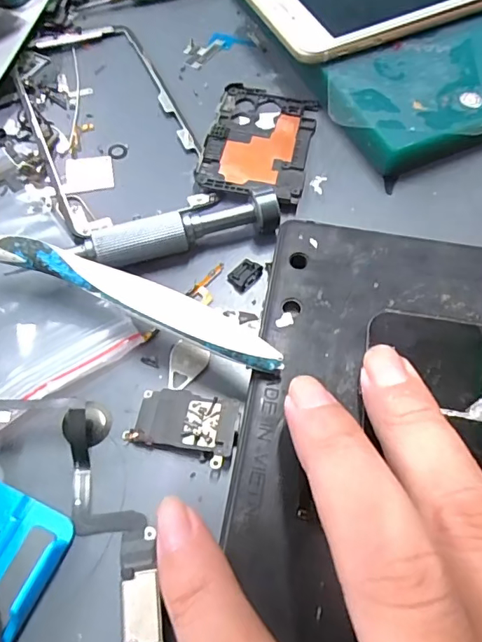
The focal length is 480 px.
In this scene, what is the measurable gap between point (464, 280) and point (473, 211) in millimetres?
53

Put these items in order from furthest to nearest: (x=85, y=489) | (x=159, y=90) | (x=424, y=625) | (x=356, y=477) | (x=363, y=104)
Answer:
1. (x=159, y=90)
2. (x=363, y=104)
3. (x=85, y=489)
4. (x=356, y=477)
5. (x=424, y=625)

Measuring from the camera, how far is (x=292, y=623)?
0.121 m

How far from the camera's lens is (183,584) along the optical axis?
0.326 ft

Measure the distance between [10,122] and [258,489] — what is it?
203 mm

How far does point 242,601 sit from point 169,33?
27.5 centimetres

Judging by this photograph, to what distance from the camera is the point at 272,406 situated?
0.493 feet

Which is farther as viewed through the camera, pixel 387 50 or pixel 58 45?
pixel 58 45

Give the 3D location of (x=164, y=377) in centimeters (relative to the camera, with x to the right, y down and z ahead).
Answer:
(-2.7, 2.0, 17.2)

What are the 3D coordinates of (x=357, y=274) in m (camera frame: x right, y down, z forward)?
(0.042, -0.017, 0.175)

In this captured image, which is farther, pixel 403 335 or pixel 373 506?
pixel 403 335

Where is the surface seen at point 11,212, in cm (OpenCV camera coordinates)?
(-9.8, -4.6, 20.6)

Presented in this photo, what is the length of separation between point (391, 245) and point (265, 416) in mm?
82

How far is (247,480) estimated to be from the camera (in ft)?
0.468

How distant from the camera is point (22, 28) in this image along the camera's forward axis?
252 millimetres

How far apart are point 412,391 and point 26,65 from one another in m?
0.247

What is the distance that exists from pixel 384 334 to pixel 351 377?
1.9 centimetres

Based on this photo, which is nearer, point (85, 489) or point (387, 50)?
point (85, 489)

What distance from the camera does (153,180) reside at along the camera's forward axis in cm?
21.8

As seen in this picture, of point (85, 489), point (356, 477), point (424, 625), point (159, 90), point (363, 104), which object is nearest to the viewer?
point (424, 625)

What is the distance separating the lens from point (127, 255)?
186mm

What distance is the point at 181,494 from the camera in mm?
153

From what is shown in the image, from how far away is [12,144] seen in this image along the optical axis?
22.5 centimetres
